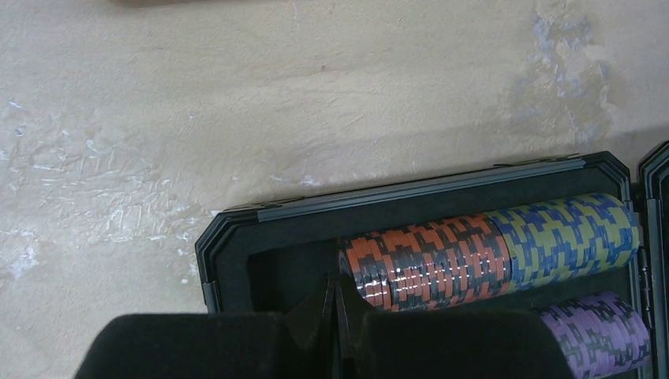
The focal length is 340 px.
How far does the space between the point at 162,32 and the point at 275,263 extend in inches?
5.28

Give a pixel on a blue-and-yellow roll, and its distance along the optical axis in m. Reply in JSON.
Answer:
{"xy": [568, 238], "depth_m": 0.147}

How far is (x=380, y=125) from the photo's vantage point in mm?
200

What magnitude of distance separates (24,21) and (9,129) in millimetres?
53

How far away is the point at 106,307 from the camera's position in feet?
0.591

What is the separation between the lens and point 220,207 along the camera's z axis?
0.187 metres

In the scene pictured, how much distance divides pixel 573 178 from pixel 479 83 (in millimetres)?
80

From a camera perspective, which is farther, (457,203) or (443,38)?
(443,38)

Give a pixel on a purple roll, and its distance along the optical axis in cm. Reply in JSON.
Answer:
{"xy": [596, 332], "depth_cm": 15.4}

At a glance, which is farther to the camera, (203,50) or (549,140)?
(549,140)

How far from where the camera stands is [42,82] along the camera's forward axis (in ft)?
0.556

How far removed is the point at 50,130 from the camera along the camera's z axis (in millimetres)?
171

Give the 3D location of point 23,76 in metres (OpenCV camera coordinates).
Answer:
(-0.157, -0.058, 0.168)

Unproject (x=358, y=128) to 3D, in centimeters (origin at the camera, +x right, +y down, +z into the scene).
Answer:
(1.0, -3.8, 19.8)

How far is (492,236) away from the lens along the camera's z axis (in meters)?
0.145

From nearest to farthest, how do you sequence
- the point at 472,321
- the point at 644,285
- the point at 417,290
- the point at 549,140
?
the point at 472,321
the point at 417,290
the point at 644,285
the point at 549,140

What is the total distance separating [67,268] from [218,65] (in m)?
0.132

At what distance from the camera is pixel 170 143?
181 millimetres

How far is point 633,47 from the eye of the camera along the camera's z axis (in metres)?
0.226

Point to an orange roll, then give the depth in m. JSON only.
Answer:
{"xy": [430, 261], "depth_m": 0.139}
